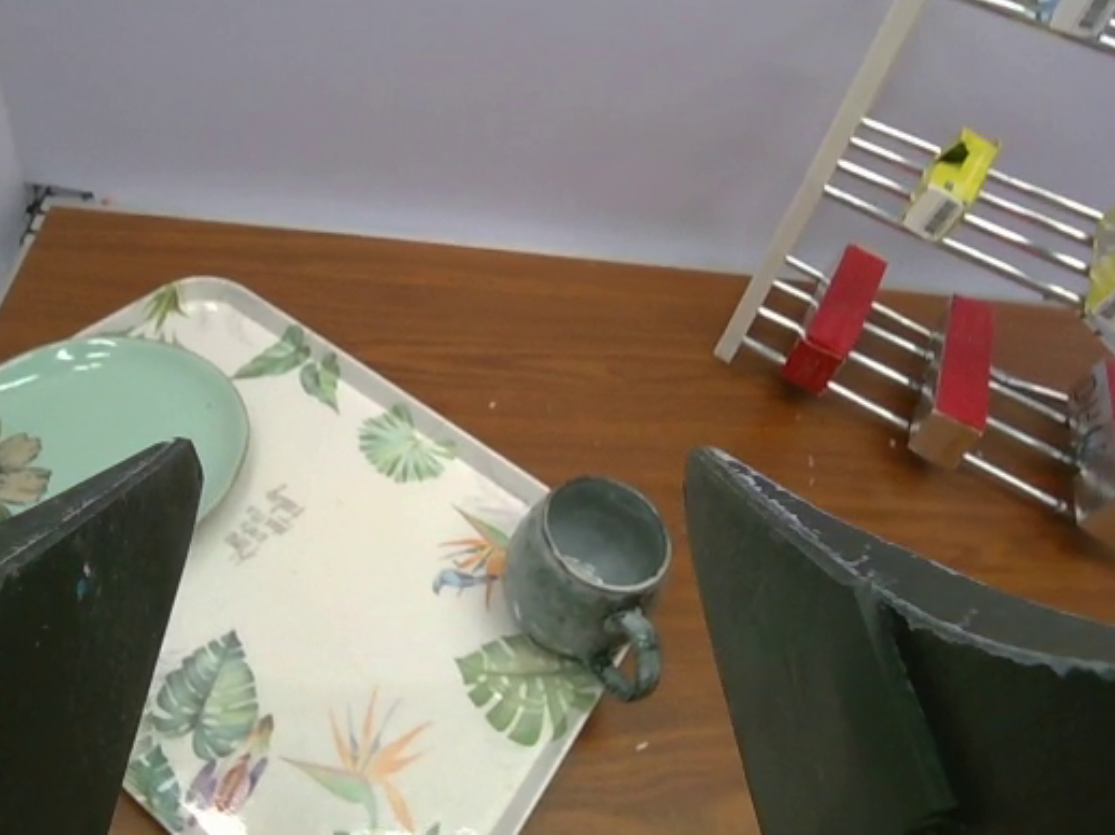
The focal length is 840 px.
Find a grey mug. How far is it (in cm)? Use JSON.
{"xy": [593, 539], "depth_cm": 55.3}
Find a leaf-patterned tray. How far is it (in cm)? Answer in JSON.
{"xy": [349, 685], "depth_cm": 48.3}
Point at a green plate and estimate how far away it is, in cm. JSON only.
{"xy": [72, 405], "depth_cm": 57.9}
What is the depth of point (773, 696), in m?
0.10
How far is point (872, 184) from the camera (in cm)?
68.6
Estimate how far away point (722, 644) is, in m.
0.13
